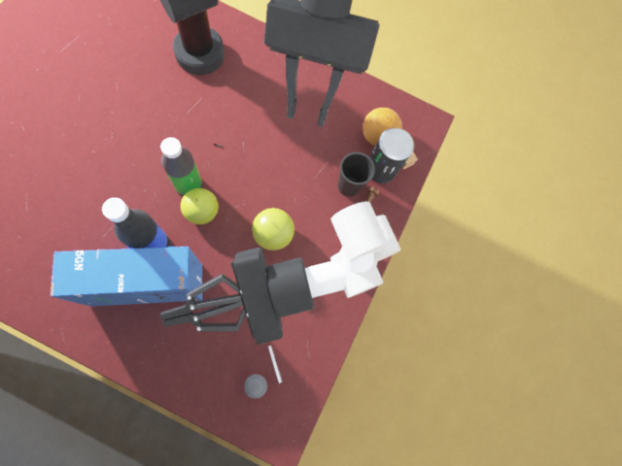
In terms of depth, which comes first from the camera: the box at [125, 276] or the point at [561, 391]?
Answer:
The box at [125, 276]
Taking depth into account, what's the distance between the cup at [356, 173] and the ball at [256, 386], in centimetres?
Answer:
44.7 cm
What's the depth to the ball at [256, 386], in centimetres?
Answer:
72.7 cm
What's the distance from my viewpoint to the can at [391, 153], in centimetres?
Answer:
77.8 cm
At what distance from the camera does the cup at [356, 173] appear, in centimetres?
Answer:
86.7 cm
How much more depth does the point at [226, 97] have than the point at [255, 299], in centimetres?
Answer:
33.9 cm
